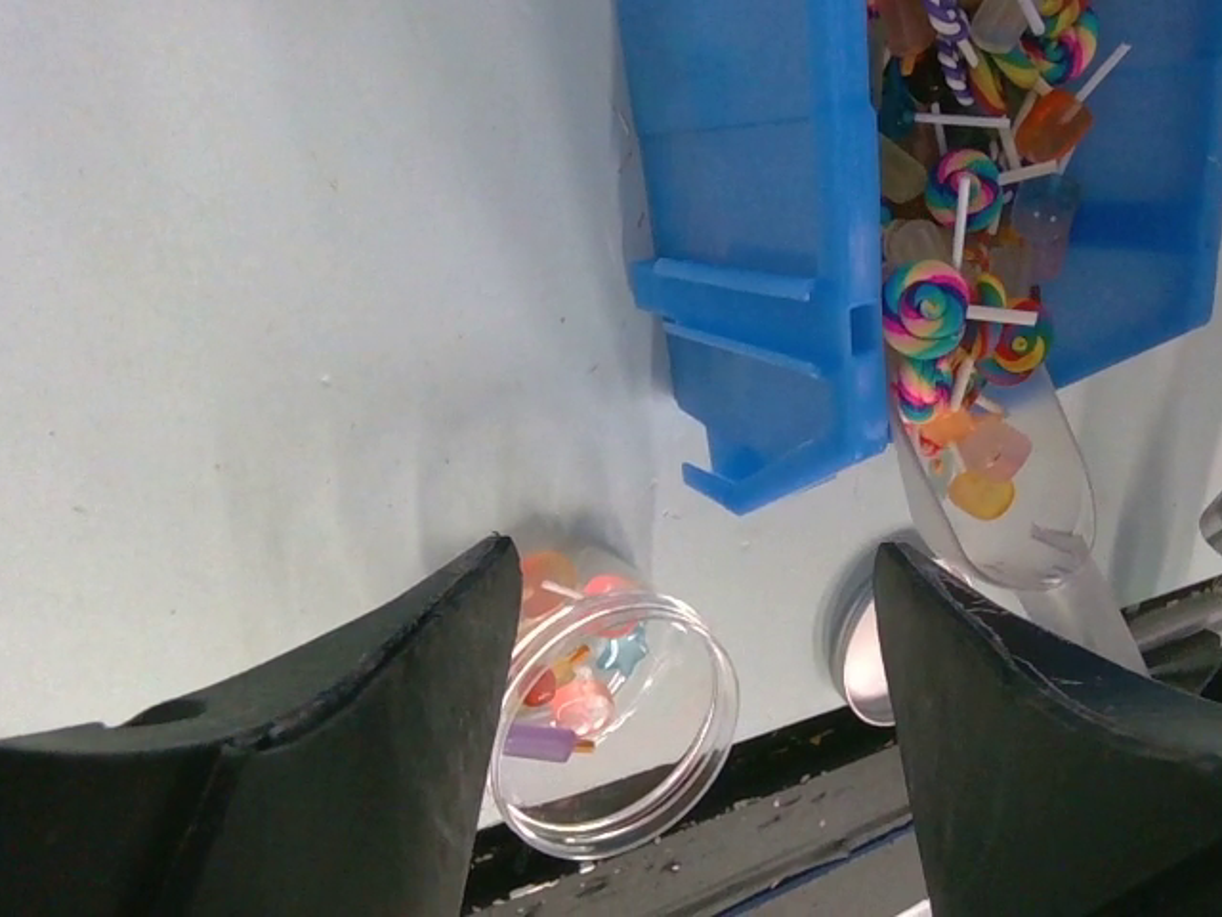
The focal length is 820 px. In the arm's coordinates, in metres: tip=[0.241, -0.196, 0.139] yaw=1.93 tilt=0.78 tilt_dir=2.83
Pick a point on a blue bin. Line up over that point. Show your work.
Blue bin: pixel (747, 67)
Spot straight below the gripper: (473, 408)
Error right in the image: about 0.050 m
Error up in the image: about 0.092 m
Image right, in the arm's axes = (cos(yaw), sin(yaw)) = (cos(1.93), sin(1.93)) = (-0.352, 0.936)
Image up, in the arm's axes = (-sin(yaw), cos(yaw)) = (-0.936, -0.352)
Move = error right * image right + error up * image up = 0.050 * (-0.352, 0.936) + 0.092 * (-0.936, -0.352) = (-0.104, 0.014) m
Target = tip + move = (0.241, -0.196) + (-0.104, 0.014) = (0.137, -0.182) m
Distance to move = sqrt((-0.104)^2 + 0.014^2) = 0.105 m
Lined up before the move (within 0.02 m)? 0.105 >= 0.02, so no
